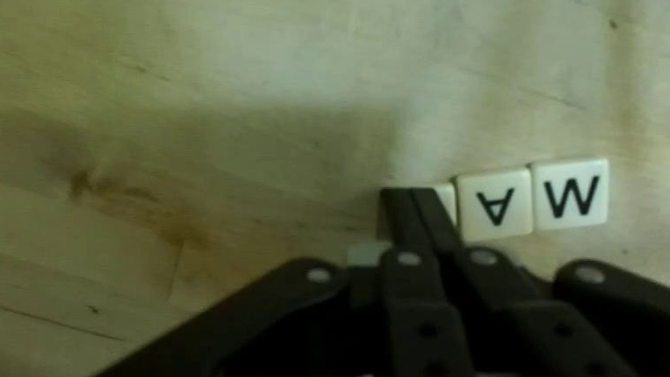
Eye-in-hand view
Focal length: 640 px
I'd like the distance from the camera to the spot at pixel x=33, y=278. Use mm. Tell me briefly.
Answer:
Estimated at 188 millimetres.
What's the depth of the spot at pixel x=257, y=201 in this frame? Use mm. Tell me briefly.
Answer:
About 178 millimetres from the camera.
Determine whether the spot at pixel x=624, y=277 or the spot at pixel x=133, y=137 is closer to the camera. Tell me briefly.
Answer:
Closer: the spot at pixel x=624, y=277
What is the distance between the camera and the spot at pixel x=362, y=79? Use mm. Tell me briefly.
Answer:
I'd estimate 163 millimetres.
